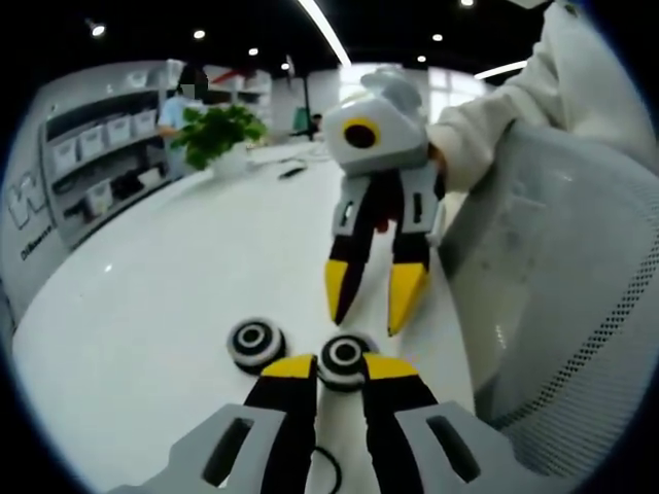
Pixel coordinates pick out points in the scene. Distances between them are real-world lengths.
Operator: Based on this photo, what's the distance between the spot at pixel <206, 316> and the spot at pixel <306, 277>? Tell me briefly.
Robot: Best guess: 11.0 cm.
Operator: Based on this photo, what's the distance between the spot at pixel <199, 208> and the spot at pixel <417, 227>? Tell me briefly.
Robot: Best guess: 51.7 cm.
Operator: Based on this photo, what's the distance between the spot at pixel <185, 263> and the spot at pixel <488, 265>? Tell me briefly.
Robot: Best guess: 37.3 cm.
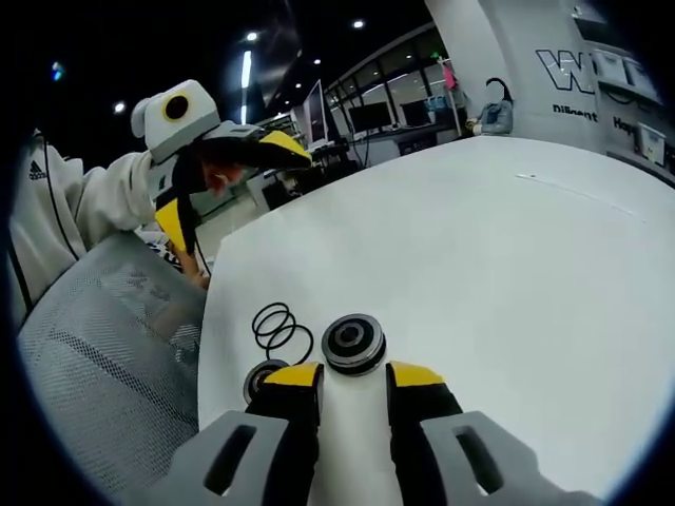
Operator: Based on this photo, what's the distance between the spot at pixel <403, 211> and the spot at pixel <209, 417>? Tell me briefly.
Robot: Best guess: 33.9 cm.
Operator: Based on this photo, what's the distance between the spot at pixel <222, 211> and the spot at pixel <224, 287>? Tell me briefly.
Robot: Best guess: 494.4 cm.
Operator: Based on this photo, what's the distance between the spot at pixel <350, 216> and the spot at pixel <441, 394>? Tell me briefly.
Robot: Best guess: 31.8 cm.
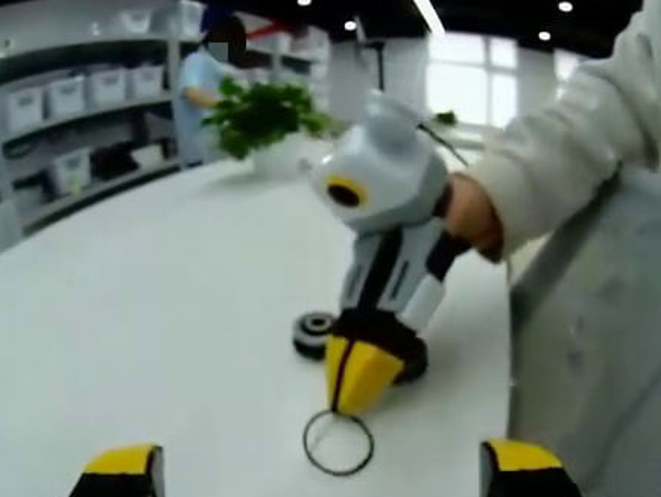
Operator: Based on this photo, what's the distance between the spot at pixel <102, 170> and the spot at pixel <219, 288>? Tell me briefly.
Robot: Best guess: 233.1 cm.
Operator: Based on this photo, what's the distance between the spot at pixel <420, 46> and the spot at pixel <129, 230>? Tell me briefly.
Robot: Best guess: 515.7 cm.
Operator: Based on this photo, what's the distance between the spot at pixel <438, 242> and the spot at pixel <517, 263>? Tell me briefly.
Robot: Best guess: 27.9 cm.
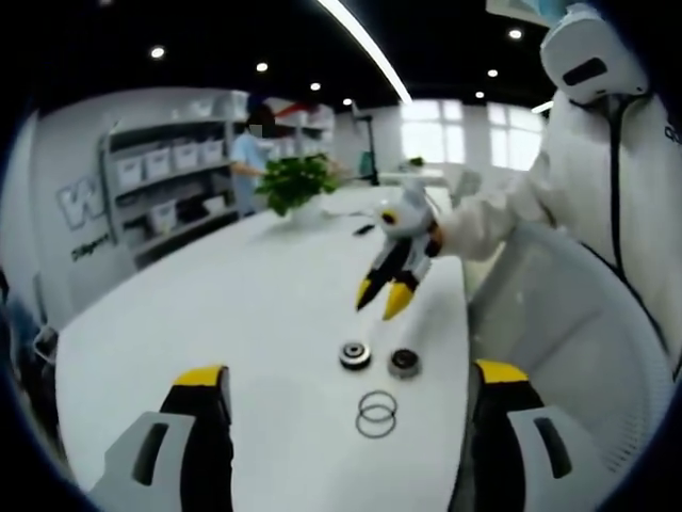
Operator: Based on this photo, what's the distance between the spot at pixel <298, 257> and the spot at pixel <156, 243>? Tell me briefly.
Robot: Best guess: 184.9 cm.
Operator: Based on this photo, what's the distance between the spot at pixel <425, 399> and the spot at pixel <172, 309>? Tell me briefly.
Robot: Best guess: 57.3 cm.
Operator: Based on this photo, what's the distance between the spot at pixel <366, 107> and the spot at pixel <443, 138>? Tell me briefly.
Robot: Best guess: 191.9 cm.
